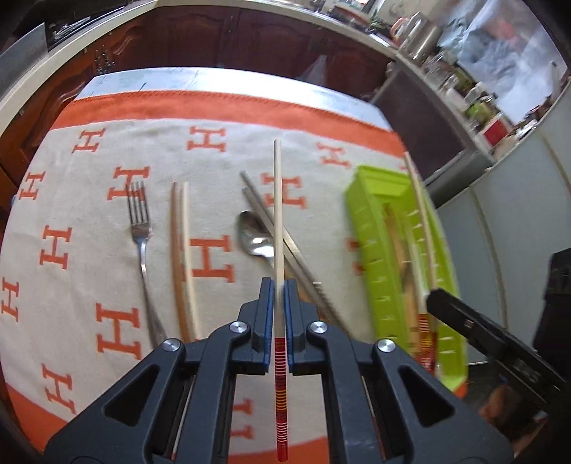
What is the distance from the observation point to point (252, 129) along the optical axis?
27.7 cm

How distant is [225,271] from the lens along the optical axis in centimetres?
18.8

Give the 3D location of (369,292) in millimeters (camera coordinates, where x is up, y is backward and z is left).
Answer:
(-75, -221, -99)

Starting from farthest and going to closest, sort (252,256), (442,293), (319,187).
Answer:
(319,187), (252,256), (442,293)

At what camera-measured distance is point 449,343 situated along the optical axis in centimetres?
19.0

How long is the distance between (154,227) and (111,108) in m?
0.23

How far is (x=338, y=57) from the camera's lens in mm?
759

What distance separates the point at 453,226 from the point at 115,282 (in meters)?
0.82

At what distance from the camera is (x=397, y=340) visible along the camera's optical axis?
168 mm

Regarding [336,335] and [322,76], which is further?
[322,76]

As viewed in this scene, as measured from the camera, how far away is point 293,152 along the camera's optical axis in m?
0.28

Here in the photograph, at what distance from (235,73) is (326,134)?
22.1cm

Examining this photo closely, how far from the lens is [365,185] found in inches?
8.86

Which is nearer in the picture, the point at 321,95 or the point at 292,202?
the point at 292,202

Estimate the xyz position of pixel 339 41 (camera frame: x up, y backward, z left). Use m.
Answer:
(0.796, -0.685, -0.260)

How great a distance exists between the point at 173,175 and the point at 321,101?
12.47 inches

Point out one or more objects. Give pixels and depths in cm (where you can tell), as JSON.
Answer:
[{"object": "pale chopstick", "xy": [277, 200]}, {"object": "cloth", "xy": [89, 214]}, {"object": "fork", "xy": [140, 218], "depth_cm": 18.2}, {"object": "spoon", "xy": [254, 236], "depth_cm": 20.7}]

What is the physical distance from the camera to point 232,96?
11.79 inches
